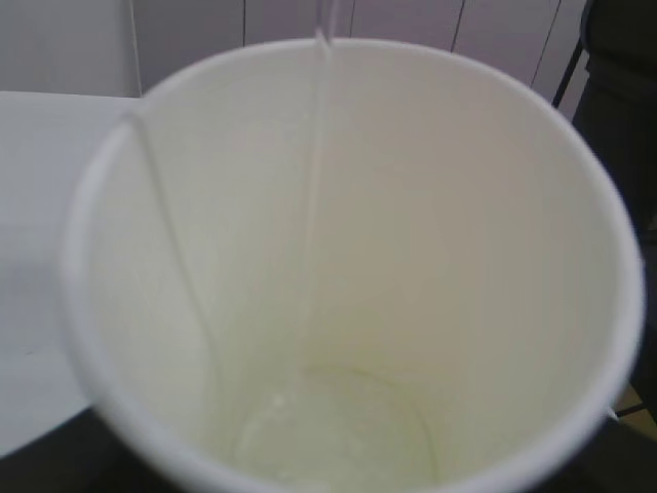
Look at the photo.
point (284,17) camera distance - 1046 millimeters
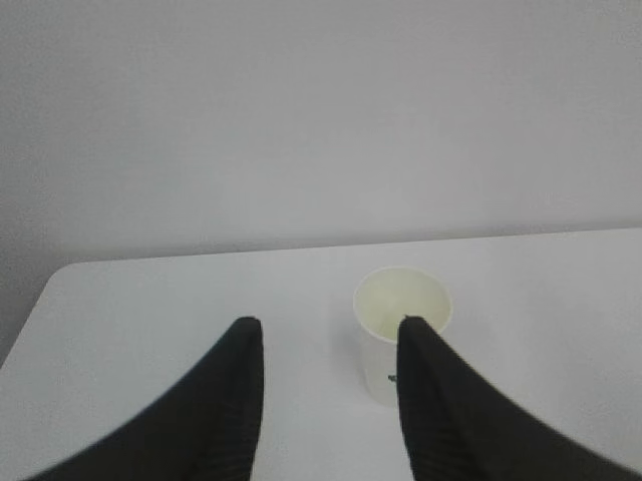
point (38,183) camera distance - 546 millimeters
